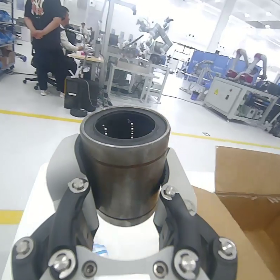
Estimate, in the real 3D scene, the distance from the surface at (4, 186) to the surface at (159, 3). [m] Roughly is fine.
About 7.0 m.

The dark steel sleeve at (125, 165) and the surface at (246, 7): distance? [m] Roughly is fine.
About 9.2 m.

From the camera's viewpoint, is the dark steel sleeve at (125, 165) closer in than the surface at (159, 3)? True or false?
True.

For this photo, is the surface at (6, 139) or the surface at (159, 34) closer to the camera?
The surface at (6, 139).

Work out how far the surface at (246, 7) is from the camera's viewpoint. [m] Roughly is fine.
About 6.6 m.

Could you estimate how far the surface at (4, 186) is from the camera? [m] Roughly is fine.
About 1.1 m.

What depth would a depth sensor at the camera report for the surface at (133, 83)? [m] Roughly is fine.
About 4.3 m.

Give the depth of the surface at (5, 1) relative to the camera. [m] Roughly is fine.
About 2.8 m.

